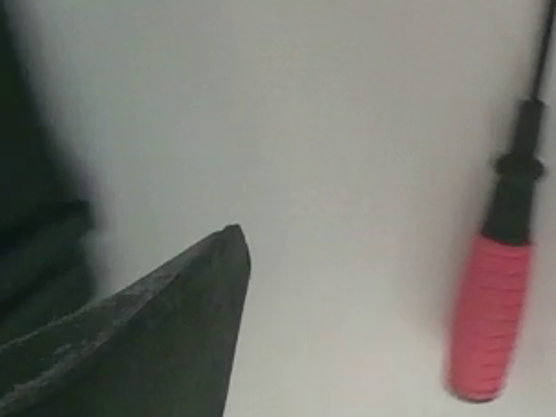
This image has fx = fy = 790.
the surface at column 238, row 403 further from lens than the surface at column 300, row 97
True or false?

true

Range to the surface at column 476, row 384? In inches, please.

around 9.8 in

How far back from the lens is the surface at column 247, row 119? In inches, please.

around 10.3 in

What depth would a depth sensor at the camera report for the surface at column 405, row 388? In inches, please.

around 11.2 in

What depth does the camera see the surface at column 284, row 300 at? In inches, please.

around 11.2 in

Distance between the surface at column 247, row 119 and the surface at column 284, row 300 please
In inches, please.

around 2.6 in

